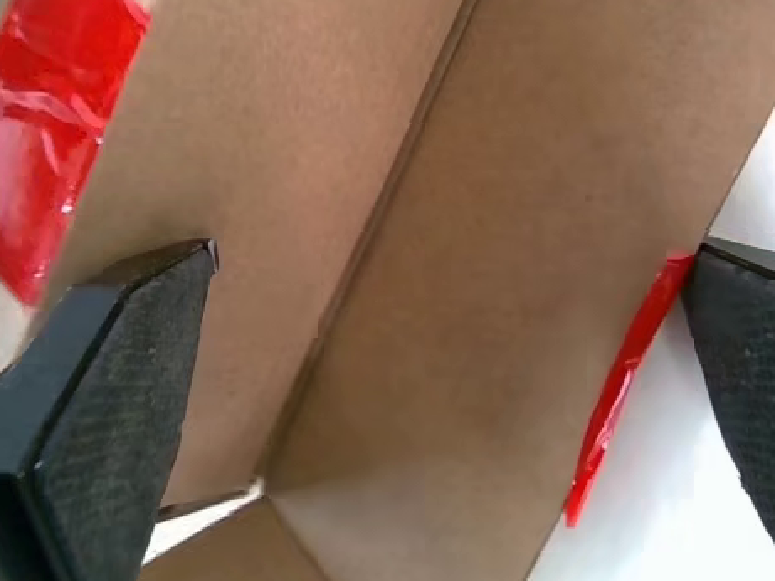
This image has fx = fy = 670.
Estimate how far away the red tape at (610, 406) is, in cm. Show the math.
Physical size ≈ 4.0 cm
Endpoints: (565, 509), (678, 255)
Size in the image = sqrt((678 - 565)^2 + (509 - 255)^2) = 278 px
Depth = focal length * physical size / size in the image = 670 * 4.0 / 278 = 9.6 cm
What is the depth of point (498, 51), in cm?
11.8
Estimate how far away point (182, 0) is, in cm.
8.3
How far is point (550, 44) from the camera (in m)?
0.112
